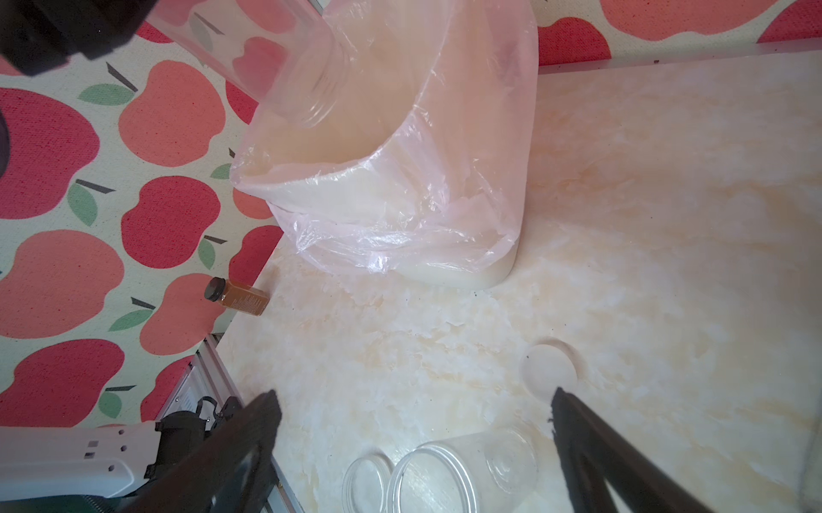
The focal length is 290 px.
Q: how far is the bin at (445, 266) away from the gripper tips
[a] 2.9 cm [b] 14.5 cm [c] 8.5 cm [d] 5.0 cm
A: b
